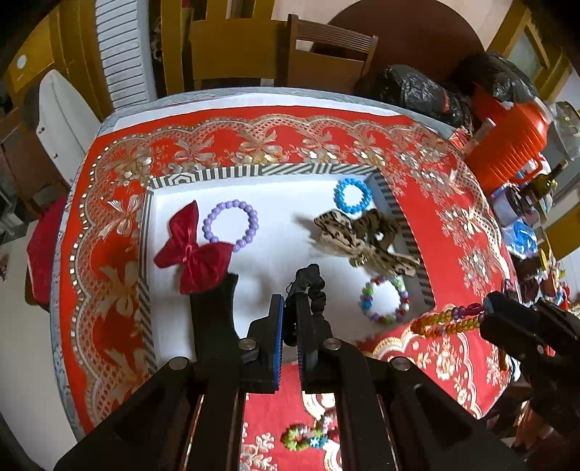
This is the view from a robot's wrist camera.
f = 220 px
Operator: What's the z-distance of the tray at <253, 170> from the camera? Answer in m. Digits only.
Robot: 0.271
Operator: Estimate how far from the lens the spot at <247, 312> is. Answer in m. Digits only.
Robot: 0.224
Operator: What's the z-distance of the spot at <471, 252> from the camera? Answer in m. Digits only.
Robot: 0.339
